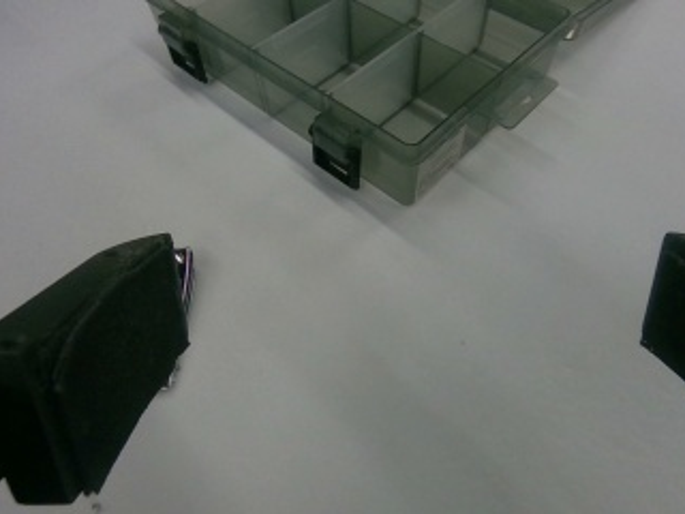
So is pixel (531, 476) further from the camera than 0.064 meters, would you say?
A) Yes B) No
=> A)
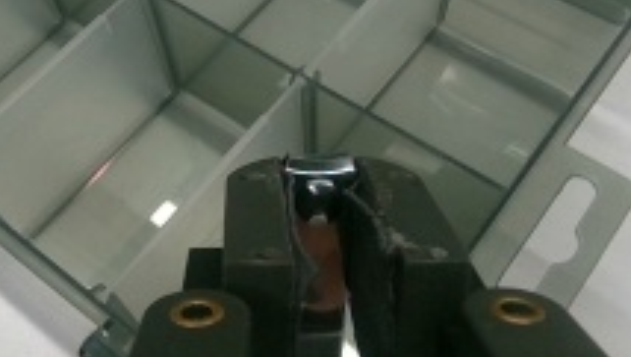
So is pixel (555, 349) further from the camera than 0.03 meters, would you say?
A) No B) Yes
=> B)
